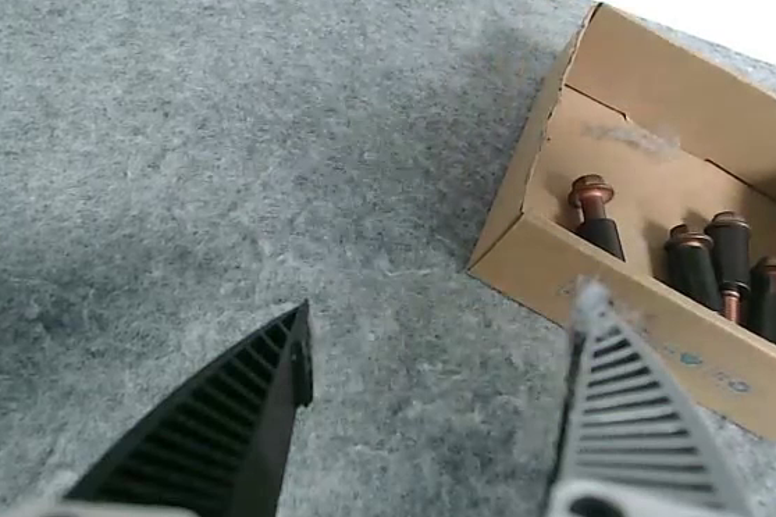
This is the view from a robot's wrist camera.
1. i wonder if the copper bolt at 591,193 is wider than 3 centimeters
Write 1 for yes and 0 for no.
0
2. For this image, determine the depth of the cardboard box.
33.3 centimeters
